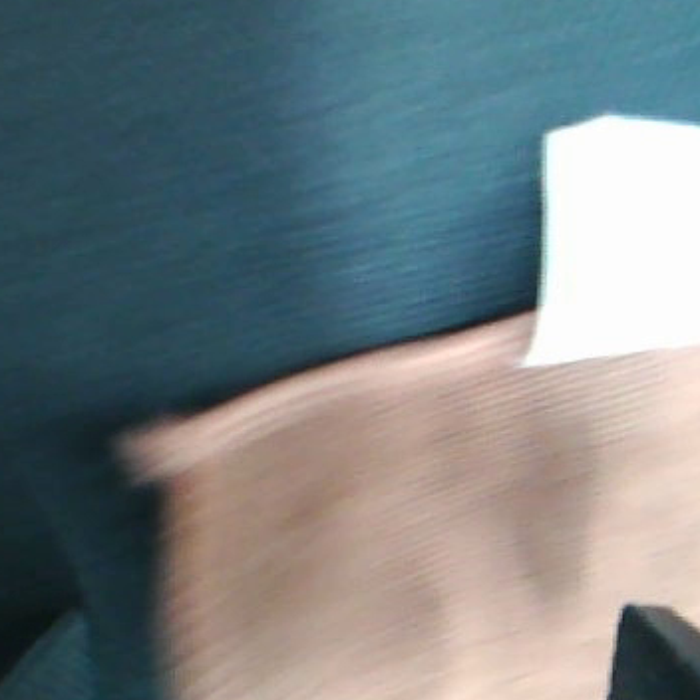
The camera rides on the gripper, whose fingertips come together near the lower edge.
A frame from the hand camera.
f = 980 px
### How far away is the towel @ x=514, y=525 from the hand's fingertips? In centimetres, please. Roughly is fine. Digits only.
3

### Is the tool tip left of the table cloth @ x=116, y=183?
No.

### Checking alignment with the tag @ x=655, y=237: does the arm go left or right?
right

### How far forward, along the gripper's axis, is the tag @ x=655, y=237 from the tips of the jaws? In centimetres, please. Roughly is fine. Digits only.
3

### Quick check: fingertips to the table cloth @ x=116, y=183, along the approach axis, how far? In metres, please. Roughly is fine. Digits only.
0.01

